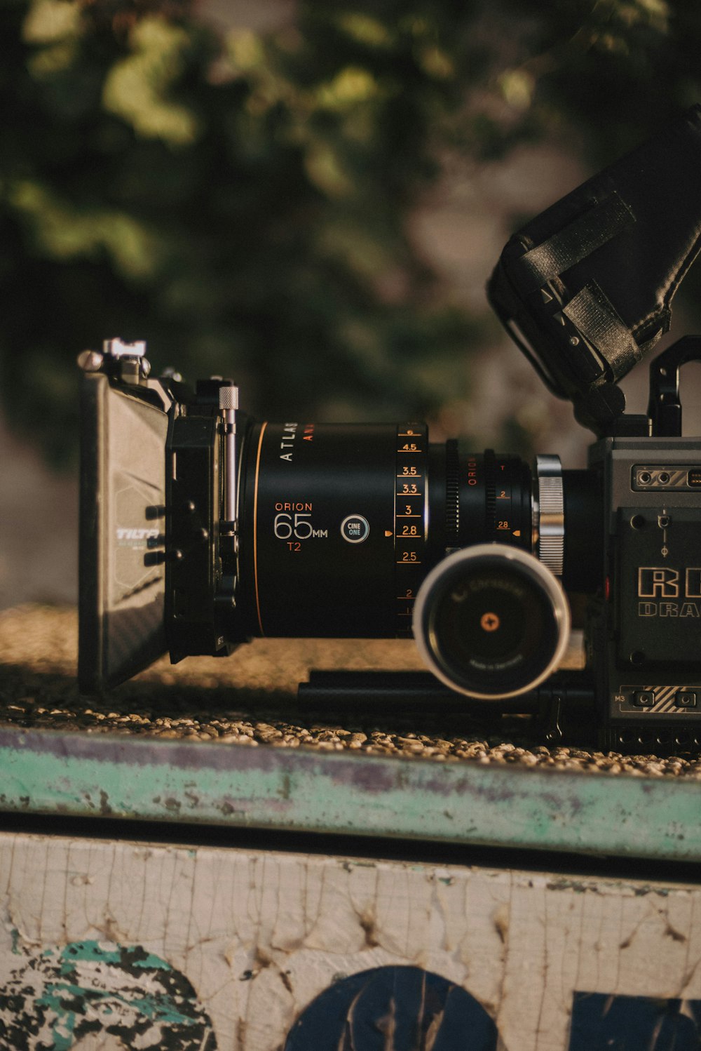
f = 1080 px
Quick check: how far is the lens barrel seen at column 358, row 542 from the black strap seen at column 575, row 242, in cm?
Around 19.5 centimetres.

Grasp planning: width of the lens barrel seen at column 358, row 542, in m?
About 0.113 metres, judging by the image.

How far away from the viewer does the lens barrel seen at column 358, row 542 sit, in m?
Estimated at 0.566 metres.

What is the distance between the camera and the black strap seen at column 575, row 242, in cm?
Somewhere near 56.6 centimetres.

